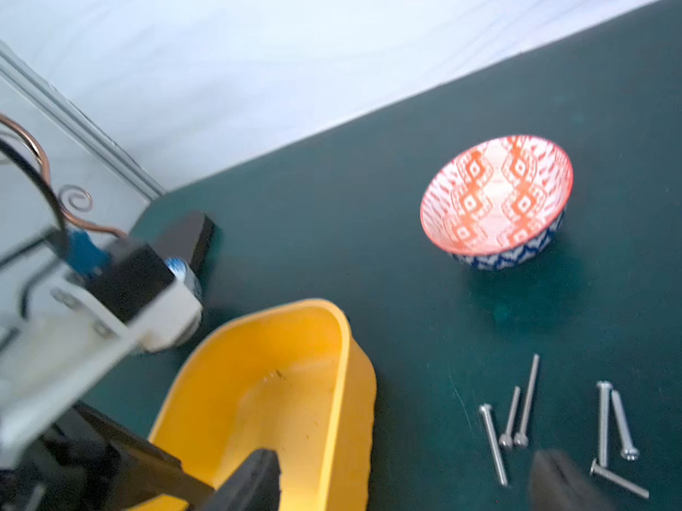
Query: Please say distance from gripper finger tip until the orange-patterned bowl at (x=495, y=199). In cm, please.
Result: 28 centimetres
Query: How far should you strafe to line up with the thin screw at (x=628, y=452) in cm?
Result: 12 centimetres right
Query: Is the long screw at (x=603, y=385) sitting left or right of the fingertips?
Result: Right
Query: how far forward must the claw go to be level with the thin screw at (x=628, y=452)
In cm, please.
Result: 7 centimetres
Query: How far in front of the tool tip does the long screw at (x=603, y=385) sit along the approach axis, ignoring sideways offset in cm?
Result: 11 centimetres
